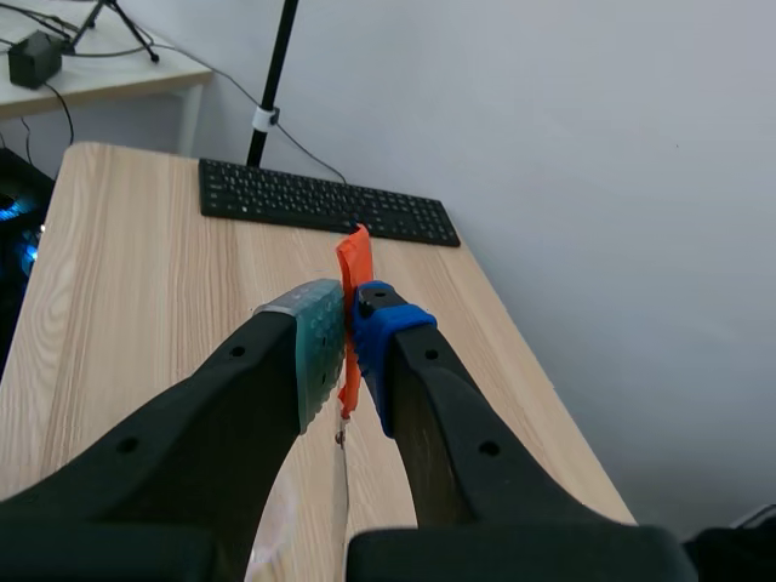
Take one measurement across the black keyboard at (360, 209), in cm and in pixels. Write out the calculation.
Real size ≈ 40.6 cm
Endpoints: (200, 186), (450, 222)
Size in the image = √((450 - 200)² + (222 - 186)²) = 253 px
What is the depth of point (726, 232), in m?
0.723
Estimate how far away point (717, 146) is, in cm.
67.5
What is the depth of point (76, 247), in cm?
49.4
